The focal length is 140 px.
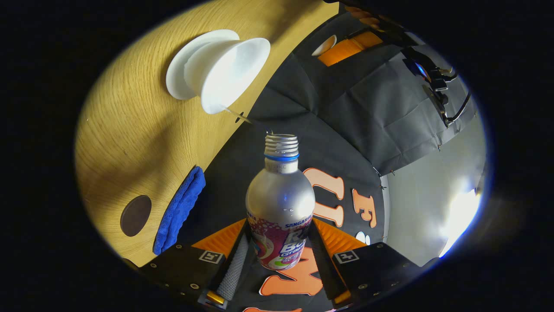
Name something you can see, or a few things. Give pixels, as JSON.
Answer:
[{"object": "water bottle", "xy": [280, 203]}]

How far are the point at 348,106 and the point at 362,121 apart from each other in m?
0.18

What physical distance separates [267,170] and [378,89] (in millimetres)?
1110

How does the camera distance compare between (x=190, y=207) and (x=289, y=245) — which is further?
(x=190, y=207)

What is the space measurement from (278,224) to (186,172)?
325 mm

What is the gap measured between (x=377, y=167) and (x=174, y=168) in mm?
1614

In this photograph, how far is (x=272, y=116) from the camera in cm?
76.2

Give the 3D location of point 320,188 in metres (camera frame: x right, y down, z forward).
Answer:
(0.211, 0.163, 0.665)

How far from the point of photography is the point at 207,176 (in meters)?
0.48

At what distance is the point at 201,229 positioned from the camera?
14.58 inches

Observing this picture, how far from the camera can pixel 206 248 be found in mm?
74

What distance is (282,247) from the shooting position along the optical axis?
0.337ft

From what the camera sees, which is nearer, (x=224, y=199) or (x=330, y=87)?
(x=224, y=199)

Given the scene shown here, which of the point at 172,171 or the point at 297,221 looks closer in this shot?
the point at 297,221

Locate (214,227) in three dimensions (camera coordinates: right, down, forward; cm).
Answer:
(-22.5, 26.6, 39.5)

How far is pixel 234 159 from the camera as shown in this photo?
0.55m

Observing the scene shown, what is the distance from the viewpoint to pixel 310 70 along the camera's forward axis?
69.8 cm

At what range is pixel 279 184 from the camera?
0.10 metres
